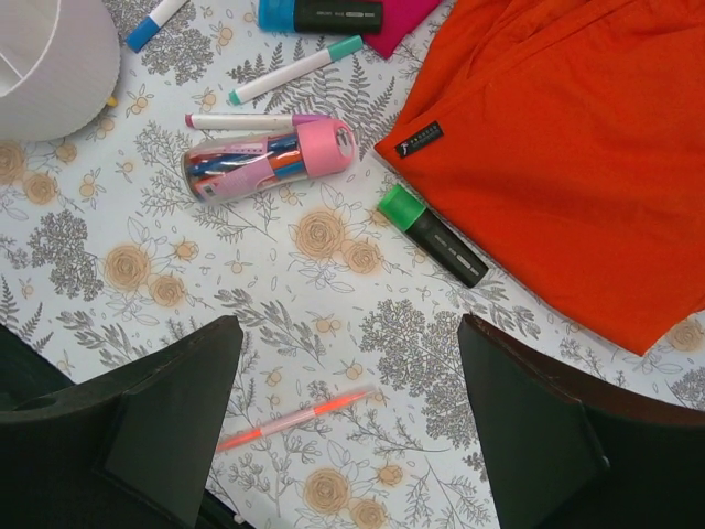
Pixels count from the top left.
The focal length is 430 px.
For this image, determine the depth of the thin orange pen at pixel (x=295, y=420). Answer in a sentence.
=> The depth is 359mm.
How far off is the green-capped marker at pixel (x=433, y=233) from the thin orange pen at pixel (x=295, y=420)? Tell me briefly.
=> About 192mm.
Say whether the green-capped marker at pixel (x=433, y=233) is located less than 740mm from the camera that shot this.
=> Yes.
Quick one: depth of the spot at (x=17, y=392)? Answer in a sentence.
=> I'd say 374mm.
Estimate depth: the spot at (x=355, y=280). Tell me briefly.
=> Around 370mm.
